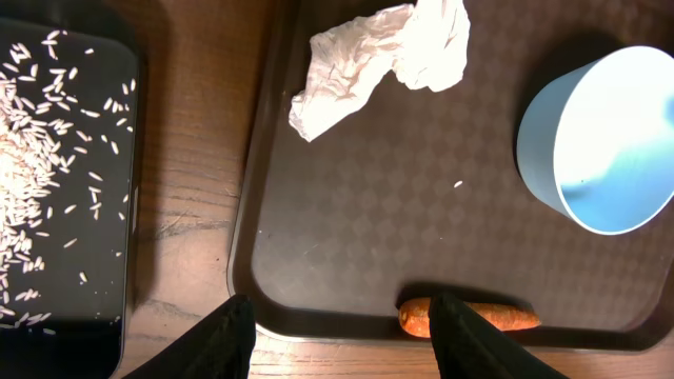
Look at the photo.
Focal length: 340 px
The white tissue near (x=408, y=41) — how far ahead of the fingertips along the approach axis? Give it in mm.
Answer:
Roughly 125mm ahead of the tips.
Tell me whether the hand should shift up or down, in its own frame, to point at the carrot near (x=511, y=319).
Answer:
It's down.
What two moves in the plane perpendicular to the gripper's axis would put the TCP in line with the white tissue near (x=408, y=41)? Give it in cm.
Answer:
Move 3.7cm right and 6.4cm up.
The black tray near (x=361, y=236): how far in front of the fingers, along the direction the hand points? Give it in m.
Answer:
The black tray near (x=361, y=236) is 0.125m ahead.
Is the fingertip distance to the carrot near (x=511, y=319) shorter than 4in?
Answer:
No.
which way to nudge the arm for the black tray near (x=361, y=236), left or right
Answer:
Looks like right.
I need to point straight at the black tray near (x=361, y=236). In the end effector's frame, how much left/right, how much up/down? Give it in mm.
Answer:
Go 16mm right and 58mm down.
